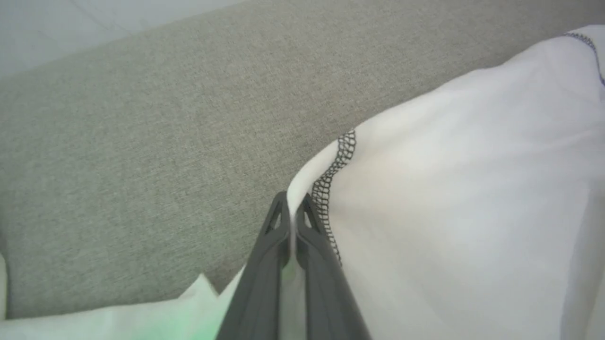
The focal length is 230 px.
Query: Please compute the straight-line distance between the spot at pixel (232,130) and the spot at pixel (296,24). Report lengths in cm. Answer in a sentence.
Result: The spot at pixel (296,24) lies at a distance from the spot at pixel (232,130) of about 11.6 cm.
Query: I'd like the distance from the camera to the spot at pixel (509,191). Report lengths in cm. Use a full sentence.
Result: The distance from the camera to the spot at pixel (509,191) comes out to 12.4 cm.
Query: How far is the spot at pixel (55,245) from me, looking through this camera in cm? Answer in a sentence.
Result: From where the picture was taken, the spot at pixel (55,245) is about 11.3 cm away.
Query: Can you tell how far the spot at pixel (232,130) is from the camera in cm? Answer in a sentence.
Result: The z-distance from the camera to the spot at pixel (232,130) is 14.1 cm.
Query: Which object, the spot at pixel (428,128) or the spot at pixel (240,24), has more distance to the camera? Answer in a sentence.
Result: Looking at the spot at pixel (428,128) and the spot at pixel (240,24), the one further back is the spot at pixel (240,24).
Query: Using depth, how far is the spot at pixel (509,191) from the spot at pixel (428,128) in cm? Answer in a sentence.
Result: Measured in 3D, the distance from the spot at pixel (509,191) to the spot at pixel (428,128) is 5.7 cm.
